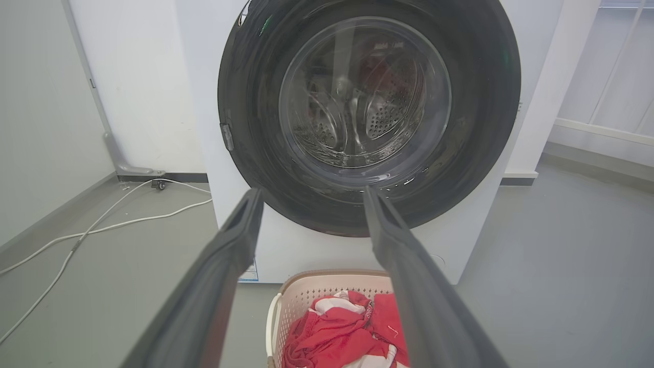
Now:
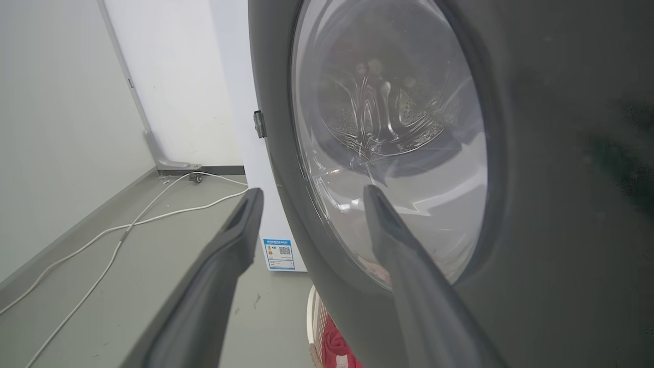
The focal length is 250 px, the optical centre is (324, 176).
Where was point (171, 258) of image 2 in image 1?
[127, 269]
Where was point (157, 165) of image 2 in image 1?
[117, 170]
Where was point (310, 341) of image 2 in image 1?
[269, 354]
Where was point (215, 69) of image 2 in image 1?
[184, 74]
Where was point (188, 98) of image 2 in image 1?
[154, 102]
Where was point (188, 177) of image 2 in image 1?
[150, 183]
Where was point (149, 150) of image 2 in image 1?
[109, 153]
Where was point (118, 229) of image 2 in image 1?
[70, 237]
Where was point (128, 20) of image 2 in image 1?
[94, 18]
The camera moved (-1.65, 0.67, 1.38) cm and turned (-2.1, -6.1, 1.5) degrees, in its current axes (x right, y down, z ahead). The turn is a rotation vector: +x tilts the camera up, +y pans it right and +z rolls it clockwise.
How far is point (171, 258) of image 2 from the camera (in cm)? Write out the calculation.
Same point in image 1: (127, 269)
Lens distortion: small
Without the rotation = (127, 269) rotated by (2.1, 6.1, -1.5) degrees = (171, 257)
Disparity in y = 257 - 258 = -1 px, too small to triangulate
Estimated depth ≈ 78.3 cm
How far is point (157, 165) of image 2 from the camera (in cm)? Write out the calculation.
Same point in image 1: (117, 170)
Lens distortion: small
Without the rotation = (117, 170) rotated by (2.1, 6.1, -1.5) degrees = (158, 166)
Disparity in x = 158 - 157 = 1 px, too small to triangulate
Estimated depth ≈ 119.9 cm
